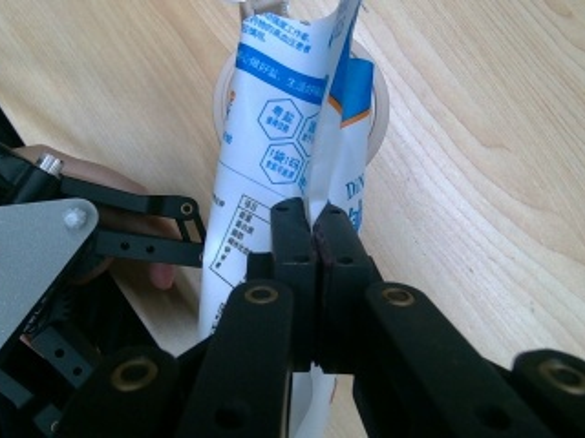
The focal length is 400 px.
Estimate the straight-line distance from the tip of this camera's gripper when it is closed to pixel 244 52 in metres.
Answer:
0.066

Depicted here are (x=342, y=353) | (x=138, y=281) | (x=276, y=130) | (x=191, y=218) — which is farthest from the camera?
(x=138, y=281)

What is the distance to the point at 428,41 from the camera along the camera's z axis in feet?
0.921

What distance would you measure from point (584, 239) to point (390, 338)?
278 mm

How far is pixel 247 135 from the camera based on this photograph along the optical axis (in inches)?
5.22

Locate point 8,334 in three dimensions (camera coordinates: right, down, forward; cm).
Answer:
(-7.5, 3.1, 10.0)

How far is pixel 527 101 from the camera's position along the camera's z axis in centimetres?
28.1

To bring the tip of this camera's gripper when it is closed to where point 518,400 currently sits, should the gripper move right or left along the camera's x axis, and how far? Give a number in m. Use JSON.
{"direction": "right", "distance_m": 0.025}

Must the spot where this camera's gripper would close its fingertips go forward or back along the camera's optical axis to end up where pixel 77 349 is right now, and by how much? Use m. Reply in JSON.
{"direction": "forward", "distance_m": 0.044}

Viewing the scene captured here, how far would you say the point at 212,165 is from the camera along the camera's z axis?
265 mm

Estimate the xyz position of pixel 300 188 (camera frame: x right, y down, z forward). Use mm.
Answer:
(2, -10, 132)

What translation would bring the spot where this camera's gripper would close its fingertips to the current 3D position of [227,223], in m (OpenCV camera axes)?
(-0.026, -0.005, 0.026)

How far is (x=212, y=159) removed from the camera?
0.266 meters

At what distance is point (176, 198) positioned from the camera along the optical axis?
0.161m

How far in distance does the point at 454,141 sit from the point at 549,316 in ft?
0.432

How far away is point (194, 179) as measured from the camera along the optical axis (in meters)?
0.264

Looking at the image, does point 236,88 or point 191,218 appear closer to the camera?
point 236,88

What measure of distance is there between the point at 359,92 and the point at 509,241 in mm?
205

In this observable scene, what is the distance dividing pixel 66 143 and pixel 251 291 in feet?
0.809

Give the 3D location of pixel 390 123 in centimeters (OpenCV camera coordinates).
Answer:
(6.6, -6.5, 27.4)

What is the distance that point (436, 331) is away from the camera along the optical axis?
6.4 centimetres

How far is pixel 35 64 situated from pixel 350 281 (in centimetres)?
29.1

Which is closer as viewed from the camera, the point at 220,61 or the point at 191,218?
the point at 191,218

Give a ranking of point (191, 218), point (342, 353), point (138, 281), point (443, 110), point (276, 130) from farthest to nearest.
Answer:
point (443, 110) → point (138, 281) → point (191, 218) → point (276, 130) → point (342, 353)

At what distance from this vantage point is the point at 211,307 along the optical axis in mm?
139
